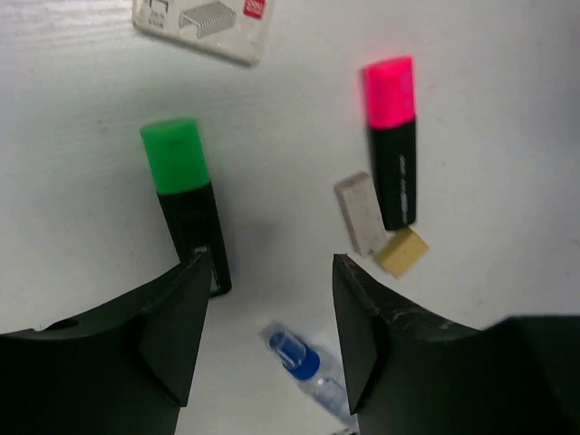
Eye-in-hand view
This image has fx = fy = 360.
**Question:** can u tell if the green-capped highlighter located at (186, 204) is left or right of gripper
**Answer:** left

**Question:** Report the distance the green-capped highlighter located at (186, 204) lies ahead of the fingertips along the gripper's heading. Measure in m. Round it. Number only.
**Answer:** 0.04

